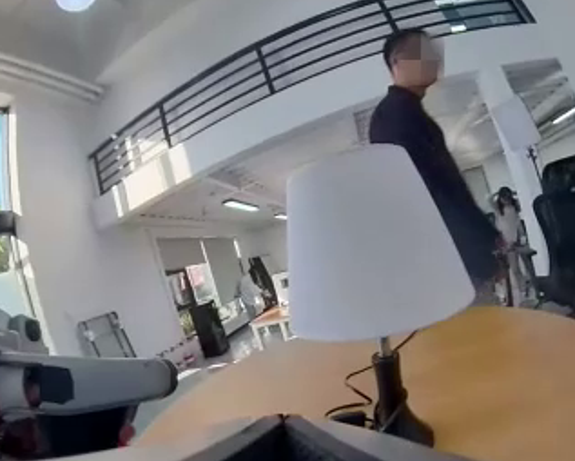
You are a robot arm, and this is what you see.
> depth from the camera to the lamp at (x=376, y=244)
The distance from the camera to the lamp at (x=376, y=244) is 0.23 meters.
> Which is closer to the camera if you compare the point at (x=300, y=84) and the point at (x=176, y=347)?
Checking the point at (x=300, y=84) against the point at (x=176, y=347), the one with less depth is the point at (x=300, y=84).
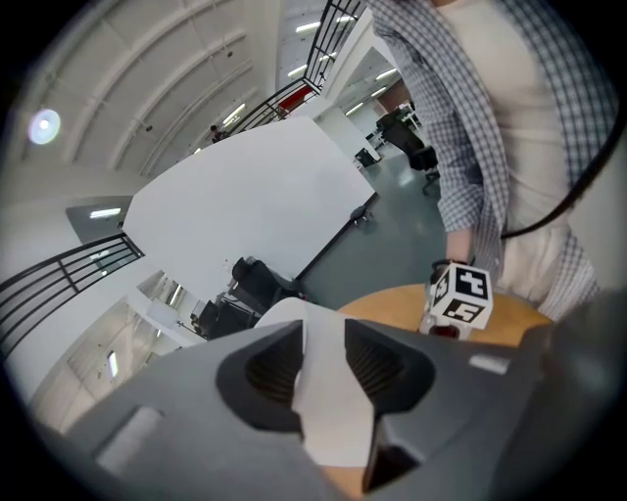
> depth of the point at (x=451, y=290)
The distance from the camera to the point at (x=451, y=290) is 0.16 meters.
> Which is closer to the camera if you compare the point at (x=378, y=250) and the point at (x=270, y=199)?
Checking the point at (x=378, y=250) against the point at (x=270, y=199), the one with less depth is the point at (x=378, y=250).
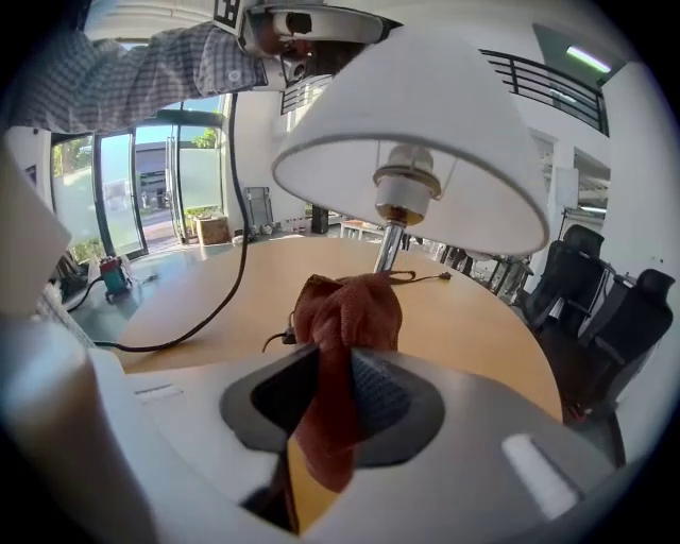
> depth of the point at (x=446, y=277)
The distance from the camera to the point at (x=446, y=277) is 0.47 meters.
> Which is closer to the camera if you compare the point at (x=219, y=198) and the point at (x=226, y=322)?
Checking the point at (x=219, y=198) against the point at (x=226, y=322), the one with less depth is the point at (x=226, y=322).
